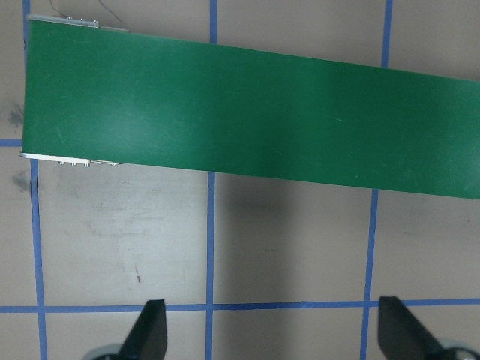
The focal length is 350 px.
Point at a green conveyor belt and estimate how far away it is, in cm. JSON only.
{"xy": [115, 97], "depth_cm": 40.5}
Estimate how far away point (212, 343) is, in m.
0.52
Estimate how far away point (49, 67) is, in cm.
39.3
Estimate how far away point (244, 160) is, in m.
0.42
